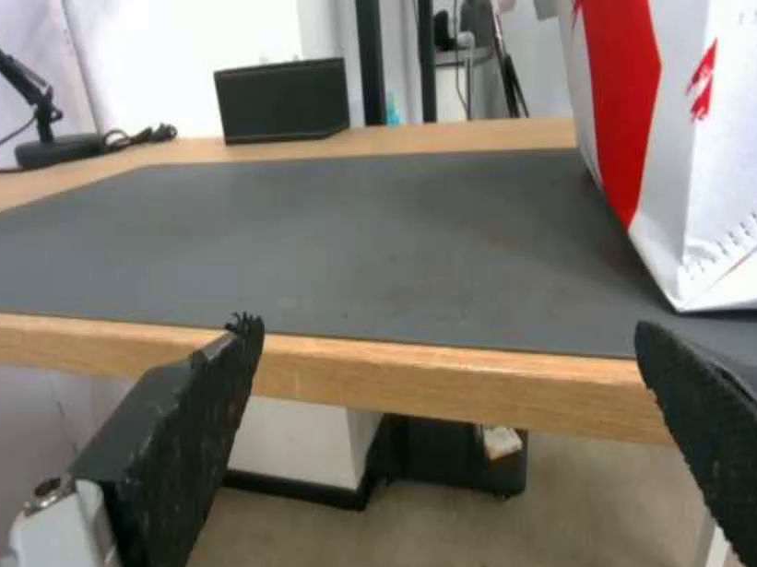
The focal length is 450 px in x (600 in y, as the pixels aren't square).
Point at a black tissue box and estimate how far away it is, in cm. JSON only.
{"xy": [279, 100], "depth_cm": 77.8}
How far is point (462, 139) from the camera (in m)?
0.667
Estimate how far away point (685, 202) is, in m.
0.217
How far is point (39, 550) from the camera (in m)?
0.065
